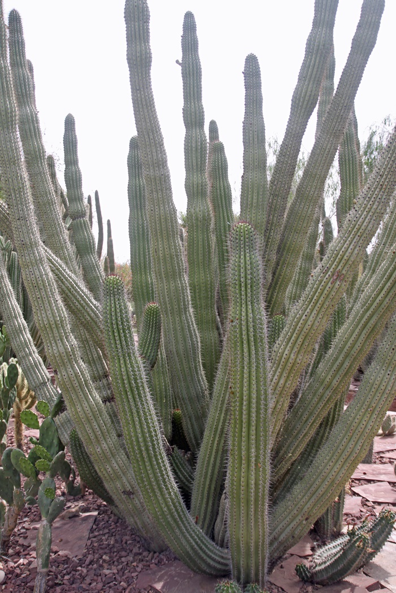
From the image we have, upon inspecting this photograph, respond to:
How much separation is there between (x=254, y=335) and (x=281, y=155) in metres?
1.77

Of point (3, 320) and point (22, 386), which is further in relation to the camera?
point (22, 386)

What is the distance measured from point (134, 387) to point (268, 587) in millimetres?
1324

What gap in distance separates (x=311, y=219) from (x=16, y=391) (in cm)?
314

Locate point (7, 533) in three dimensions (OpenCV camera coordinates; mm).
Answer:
(-1156, 1437, 3039)

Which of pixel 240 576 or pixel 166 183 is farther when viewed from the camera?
pixel 166 183

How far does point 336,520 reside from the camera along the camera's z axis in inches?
132

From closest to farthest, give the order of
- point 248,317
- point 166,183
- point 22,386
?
point 248,317
point 166,183
point 22,386

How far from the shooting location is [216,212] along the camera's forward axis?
4.05 meters

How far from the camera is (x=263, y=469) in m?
2.39

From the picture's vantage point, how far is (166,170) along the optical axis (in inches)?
130

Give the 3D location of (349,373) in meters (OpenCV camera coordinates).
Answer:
(0.84, 0.43, 2.79)

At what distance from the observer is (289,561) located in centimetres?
303

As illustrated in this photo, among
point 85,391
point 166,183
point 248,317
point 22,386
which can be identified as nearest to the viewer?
point 248,317

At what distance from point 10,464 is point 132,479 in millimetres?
785

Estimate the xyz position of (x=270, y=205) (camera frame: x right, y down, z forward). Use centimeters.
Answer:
(52, -65, 359)

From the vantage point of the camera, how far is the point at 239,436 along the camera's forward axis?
2.36m

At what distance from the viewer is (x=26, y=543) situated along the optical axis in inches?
126

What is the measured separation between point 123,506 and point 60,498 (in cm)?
36

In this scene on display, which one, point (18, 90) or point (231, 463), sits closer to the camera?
point (231, 463)

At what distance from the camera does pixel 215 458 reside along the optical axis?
304cm

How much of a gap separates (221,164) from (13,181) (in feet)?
6.46

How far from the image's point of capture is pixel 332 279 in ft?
8.39
